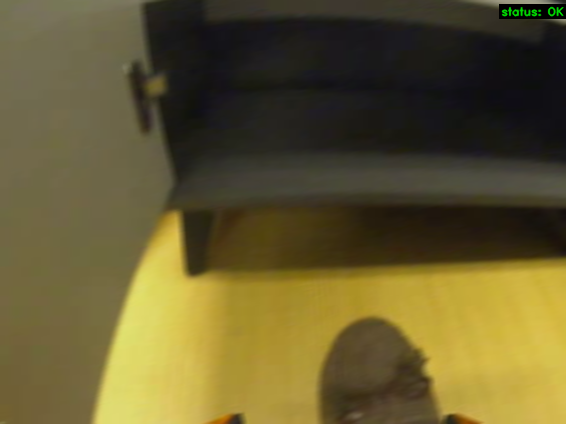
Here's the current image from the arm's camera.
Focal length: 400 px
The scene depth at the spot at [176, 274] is 14.1 inches.
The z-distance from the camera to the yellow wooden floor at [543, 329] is 11.0 inches.
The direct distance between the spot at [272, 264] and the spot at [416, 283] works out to 5.2 inches.
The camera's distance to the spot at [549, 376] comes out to 9.6 inches.
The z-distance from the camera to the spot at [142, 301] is 13.2 inches.
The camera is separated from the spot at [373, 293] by 12.9 inches.
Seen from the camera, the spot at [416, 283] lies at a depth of 13.1 inches.
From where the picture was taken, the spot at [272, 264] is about 14.2 inches away.
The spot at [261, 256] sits 14.6 inches from the camera.
